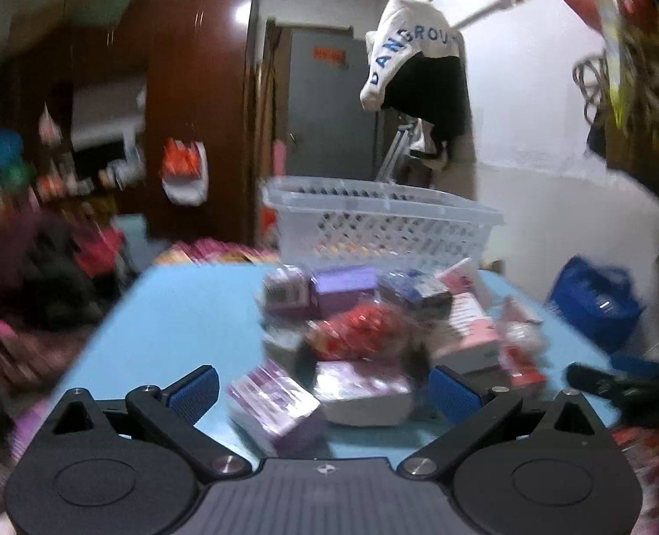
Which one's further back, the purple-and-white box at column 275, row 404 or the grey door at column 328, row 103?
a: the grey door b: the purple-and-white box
a: the grey door
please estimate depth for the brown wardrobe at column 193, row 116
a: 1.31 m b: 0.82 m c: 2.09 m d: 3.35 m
c: 2.09 m
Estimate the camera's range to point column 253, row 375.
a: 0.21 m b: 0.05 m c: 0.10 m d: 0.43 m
a: 0.21 m
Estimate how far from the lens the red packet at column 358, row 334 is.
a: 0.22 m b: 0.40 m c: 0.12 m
a: 0.22 m
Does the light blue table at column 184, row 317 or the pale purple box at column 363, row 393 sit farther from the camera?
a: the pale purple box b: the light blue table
b: the light blue table
